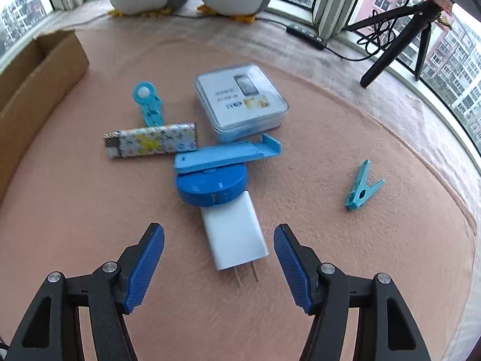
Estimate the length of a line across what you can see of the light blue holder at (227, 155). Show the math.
Real span ≈ 8.1 cm
Edge pixels: (173, 164), (280, 143)
Apparent span = √((280 − 173)² + (164 − 143)²) = 109 px
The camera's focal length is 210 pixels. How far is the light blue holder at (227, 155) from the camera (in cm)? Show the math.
Distance = focal length × real span ÷ apparent span = 210 × 8.1 ÷ 109 = 15.6 cm
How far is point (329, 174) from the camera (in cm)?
16.9
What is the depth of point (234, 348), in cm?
11.4
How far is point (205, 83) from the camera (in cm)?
17.3
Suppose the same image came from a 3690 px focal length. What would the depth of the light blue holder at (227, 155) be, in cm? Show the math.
Distance = focal length × real span ÷ apparent span = 3690 × 8.1 ÷ 109 = 274.2 cm
